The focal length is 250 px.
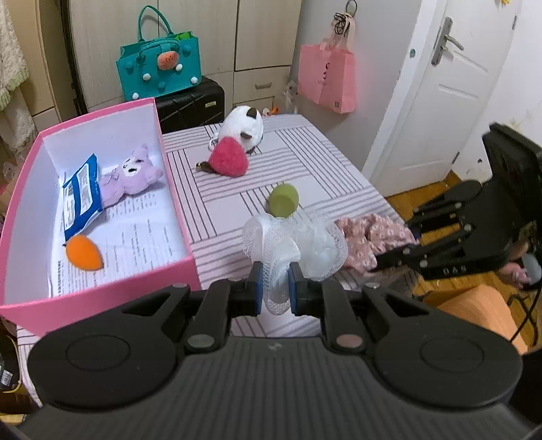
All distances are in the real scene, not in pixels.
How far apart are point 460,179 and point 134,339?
198.1 cm

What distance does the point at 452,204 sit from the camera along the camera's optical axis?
0.216 metres

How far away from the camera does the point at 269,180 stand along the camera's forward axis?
393 millimetres

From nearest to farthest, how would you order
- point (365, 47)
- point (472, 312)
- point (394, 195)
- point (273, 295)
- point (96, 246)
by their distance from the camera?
point (273, 295) < point (96, 246) < point (472, 312) < point (365, 47) < point (394, 195)

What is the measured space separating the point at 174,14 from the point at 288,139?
0.809m

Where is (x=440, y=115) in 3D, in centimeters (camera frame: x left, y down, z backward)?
(-83.3, -46.5, -99.4)

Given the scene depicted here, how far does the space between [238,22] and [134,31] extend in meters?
0.467

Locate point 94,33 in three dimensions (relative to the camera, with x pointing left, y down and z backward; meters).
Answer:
(0.668, -0.658, -0.582)

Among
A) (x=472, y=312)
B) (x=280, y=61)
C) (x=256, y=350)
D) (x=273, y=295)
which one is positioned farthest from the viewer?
(x=280, y=61)

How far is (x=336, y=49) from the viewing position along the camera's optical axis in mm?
889

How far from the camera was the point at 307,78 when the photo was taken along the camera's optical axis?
106.1 centimetres

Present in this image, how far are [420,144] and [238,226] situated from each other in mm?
1171

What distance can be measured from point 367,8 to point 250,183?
90.9cm

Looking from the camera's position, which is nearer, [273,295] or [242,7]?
[273,295]

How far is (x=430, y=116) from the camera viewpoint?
0.965 meters

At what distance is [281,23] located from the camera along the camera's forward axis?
100.4cm

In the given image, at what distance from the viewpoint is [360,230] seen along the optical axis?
24.1 centimetres

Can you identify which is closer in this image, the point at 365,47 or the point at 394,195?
the point at 365,47

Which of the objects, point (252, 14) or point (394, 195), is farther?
point (394, 195)

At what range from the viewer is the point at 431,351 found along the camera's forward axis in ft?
0.157

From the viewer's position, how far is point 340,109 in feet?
3.138

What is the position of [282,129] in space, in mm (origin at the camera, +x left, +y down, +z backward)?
(-19, -162, -499)

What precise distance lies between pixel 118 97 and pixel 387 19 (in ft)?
3.629
